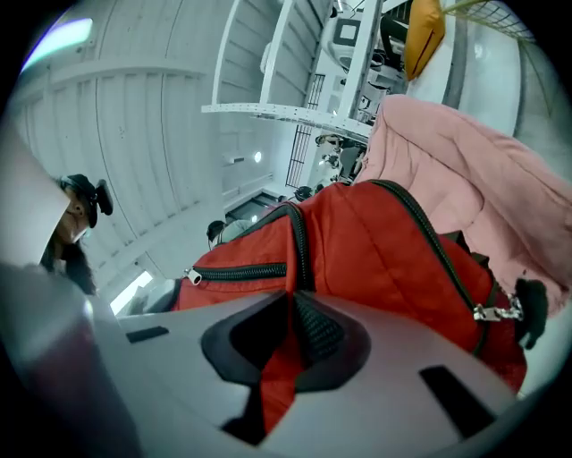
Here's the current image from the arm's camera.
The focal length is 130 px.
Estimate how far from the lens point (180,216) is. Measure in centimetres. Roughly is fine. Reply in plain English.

It's 174 centimeters away.

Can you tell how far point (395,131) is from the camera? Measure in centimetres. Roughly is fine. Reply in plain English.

The camera is 38 centimeters from point (395,131).

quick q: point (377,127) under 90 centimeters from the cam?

yes

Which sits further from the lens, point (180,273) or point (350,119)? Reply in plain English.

Point (180,273) is further away.

